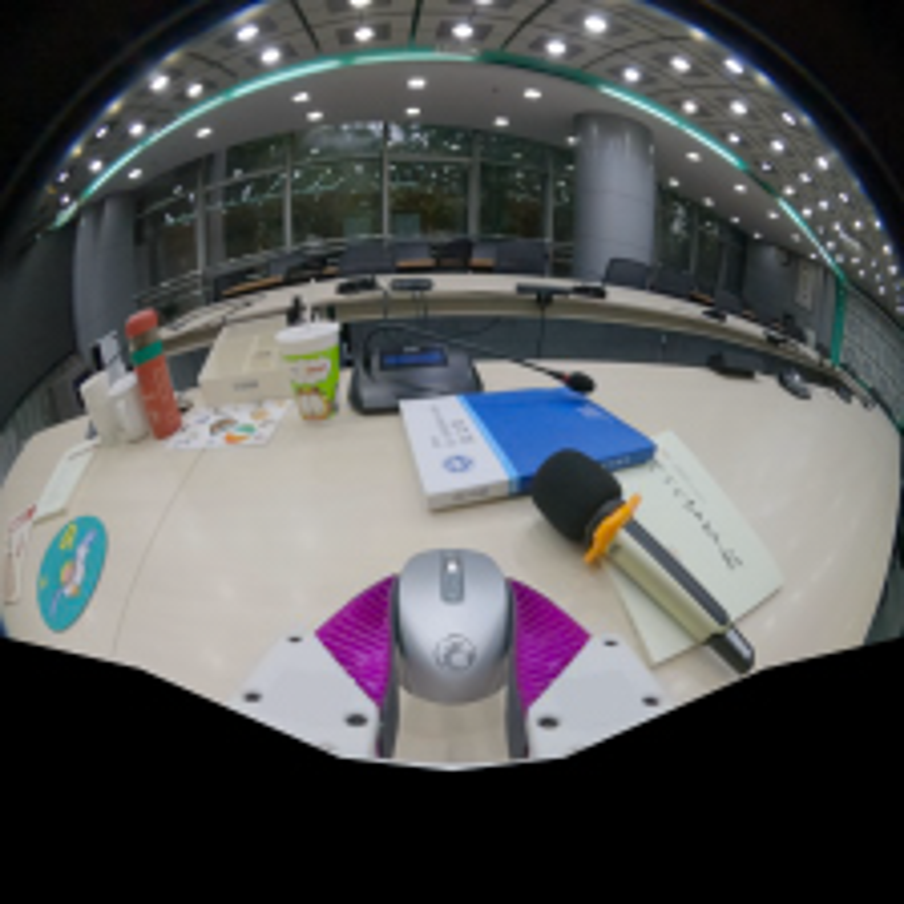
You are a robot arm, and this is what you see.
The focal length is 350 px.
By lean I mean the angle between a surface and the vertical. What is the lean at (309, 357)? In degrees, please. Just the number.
0
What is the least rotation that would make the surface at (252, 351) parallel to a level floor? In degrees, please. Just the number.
31
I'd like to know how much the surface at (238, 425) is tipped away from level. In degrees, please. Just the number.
0
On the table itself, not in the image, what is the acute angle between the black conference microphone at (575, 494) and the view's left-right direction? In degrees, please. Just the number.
52
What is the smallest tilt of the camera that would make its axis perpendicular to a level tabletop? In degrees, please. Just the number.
56
